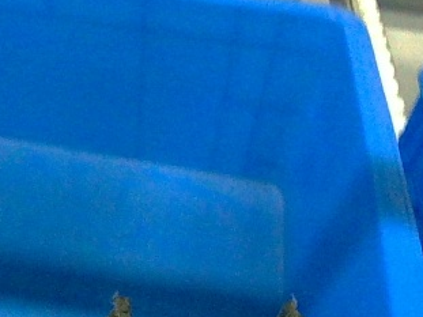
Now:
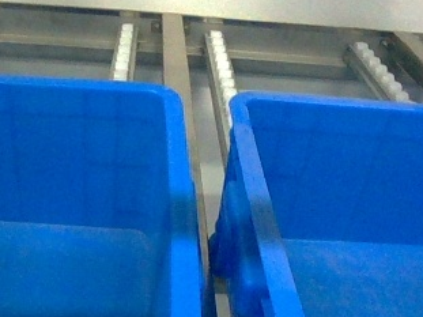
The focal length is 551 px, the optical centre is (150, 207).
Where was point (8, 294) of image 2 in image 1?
[119, 244]
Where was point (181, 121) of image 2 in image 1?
[369, 57]
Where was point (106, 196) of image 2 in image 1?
[241, 141]
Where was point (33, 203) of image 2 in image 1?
[152, 140]
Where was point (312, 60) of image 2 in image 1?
out of view
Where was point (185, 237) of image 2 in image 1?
[395, 217]
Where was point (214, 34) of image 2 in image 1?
out of view
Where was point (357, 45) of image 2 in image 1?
out of view
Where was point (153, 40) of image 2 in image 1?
out of view
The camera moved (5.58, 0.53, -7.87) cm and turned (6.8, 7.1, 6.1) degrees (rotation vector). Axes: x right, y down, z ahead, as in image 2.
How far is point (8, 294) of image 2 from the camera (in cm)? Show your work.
Same point in image 1: (119, 244)
Lens distortion: small
Corrected for the turn = (119, 244) rotated by (-6.8, -7.1, -6.1) degrees = (56, 318)
Disparity in x = 56 - 8 = 48 px
Pixels from centre = 56 - 150 = -94 px
Depth = (focal length · move right - pixels from centre · move ahead) / disparity = (551 · 5.58 - (-94) · (-7.87)) / 48 = (3074.58 - 739.78) / 48 = 2334.8 / 48 = 48.6 cm
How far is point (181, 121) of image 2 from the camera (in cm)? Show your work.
Same point in image 1: (369, 57)
Lens distortion: small
Corrected for the turn = (369, 57) rotated by (-6.8, -7.1, -6.1) degrees = (276, 112)
Disparity in x = 276 - 181 = 95 px
Pixels from centre = 276 - 150 = 126 px
Depth = (focal length · move right - pixels from centre · move ahead) / disparity = (551 · 5.58 - 126 · (-7.87)) / 95 = (3074.58 - (-991.62)) / 95 = 4066.2 / 95 = 42.8 cm
